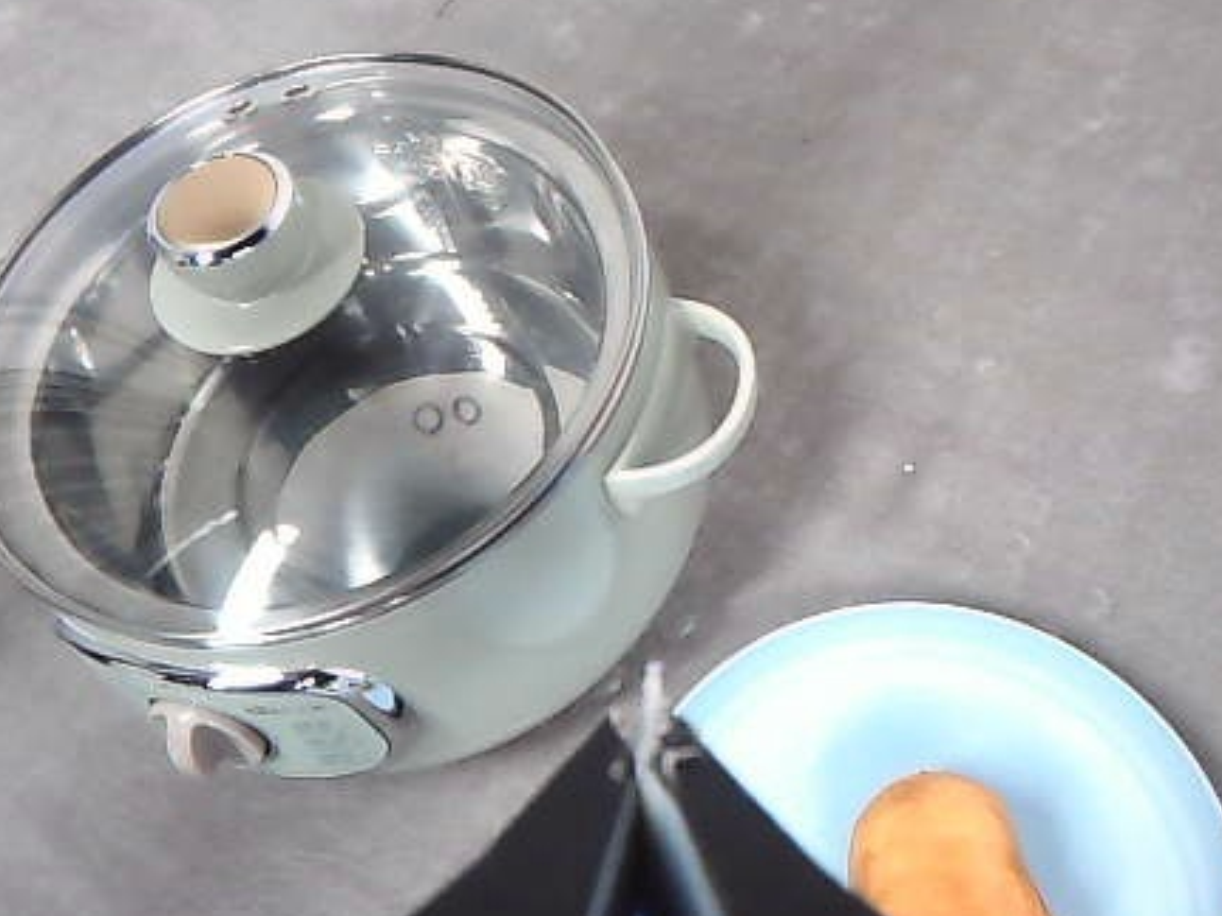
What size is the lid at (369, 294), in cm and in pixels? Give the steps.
True size ≈ 23.2 cm
Edges: (10, 564), (588, 130)
Size in the image = √((588 − 10)² + (564 − 130)²) = 723 px
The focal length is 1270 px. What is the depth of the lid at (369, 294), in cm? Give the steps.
Depth = focal length × true size / size in the image = 1270 × 23.2 / 723 = 40.8 cm
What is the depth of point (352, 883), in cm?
47.3
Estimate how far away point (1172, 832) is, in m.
0.416
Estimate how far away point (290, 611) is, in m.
0.362
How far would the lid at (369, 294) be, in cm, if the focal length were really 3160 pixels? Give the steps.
Depth = focal length × true size / size in the image = 3160 × 23.2 / 723 = 101.4 cm
